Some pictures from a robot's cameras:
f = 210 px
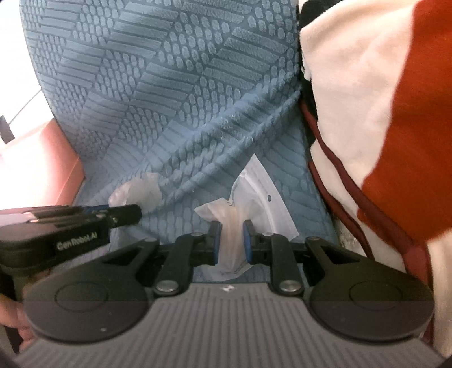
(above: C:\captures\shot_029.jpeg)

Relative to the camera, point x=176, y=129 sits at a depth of 26cm.
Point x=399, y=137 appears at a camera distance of 9cm.
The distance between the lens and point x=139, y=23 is 17cm.
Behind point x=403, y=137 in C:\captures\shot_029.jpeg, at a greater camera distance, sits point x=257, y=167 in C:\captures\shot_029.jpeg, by 8cm.
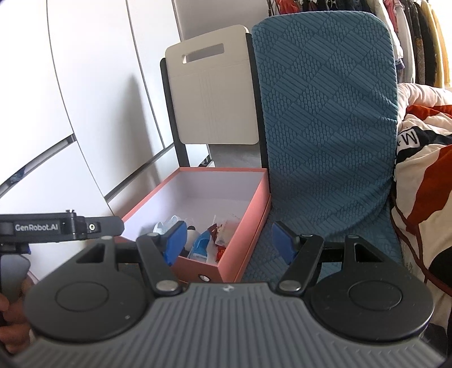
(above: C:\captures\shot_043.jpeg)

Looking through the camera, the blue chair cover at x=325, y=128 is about 47cm away.
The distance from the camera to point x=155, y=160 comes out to 84cm.
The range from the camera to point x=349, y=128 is 44cm.
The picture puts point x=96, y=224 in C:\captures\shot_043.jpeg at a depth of 15cm.
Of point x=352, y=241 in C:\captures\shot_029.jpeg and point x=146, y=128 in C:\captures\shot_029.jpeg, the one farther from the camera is point x=146, y=128 in C:\captures\shot_029.jpeg.
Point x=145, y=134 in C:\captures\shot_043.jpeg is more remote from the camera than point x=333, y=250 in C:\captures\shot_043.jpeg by 69cm.
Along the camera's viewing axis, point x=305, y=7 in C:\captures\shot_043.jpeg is 110cm out.
